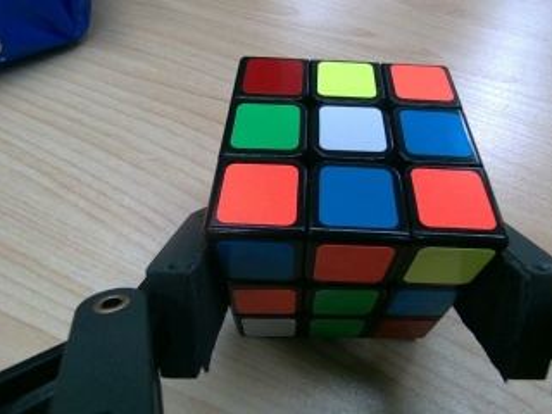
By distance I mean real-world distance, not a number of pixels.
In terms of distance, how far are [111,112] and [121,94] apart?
0.54 inches

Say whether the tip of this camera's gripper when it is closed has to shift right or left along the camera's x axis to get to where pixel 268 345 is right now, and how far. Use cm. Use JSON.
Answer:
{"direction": "left", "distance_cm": 2.1}

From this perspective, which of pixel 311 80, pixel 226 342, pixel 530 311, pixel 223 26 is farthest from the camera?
pixel 223 26

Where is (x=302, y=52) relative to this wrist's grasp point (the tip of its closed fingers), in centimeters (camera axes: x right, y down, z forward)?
(-0.3, -9.3, 9.2)

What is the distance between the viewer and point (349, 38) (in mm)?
213

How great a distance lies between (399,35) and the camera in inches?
8.53

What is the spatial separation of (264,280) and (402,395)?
0.194ft

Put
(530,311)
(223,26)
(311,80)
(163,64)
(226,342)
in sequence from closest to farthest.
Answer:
1. (530,311)
2. (311,80)
3. (226,342)
4. (163,64)
5. (223,26)

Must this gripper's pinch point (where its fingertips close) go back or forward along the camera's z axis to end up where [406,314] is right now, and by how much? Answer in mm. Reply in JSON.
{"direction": "back", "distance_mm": 26}

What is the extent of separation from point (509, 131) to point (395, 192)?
137 mm

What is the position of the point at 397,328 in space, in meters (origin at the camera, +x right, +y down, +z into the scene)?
(0.032, 0.032, 0.095)

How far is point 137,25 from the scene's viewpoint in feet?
0.710

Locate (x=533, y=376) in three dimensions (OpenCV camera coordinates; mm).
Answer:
(48, 32, 66)

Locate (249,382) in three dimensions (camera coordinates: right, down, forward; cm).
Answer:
(-0.7, 4.8, 10.4)

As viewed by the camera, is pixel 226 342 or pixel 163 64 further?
pixel 163 64

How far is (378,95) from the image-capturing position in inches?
3.22

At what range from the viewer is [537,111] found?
0.581 feet

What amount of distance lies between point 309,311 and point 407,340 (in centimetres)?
4.4

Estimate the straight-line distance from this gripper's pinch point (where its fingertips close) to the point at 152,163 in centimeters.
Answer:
8.3

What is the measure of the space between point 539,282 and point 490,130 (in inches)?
5.18

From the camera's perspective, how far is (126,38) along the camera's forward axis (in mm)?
207

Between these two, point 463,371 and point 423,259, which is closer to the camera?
point 423,259

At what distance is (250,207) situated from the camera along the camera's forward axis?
6.7 cm

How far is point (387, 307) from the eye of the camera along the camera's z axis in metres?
0.083

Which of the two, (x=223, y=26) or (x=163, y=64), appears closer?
(x=163, y=64)

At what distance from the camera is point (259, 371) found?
105 mm

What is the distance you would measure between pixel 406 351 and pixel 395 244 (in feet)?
0.198
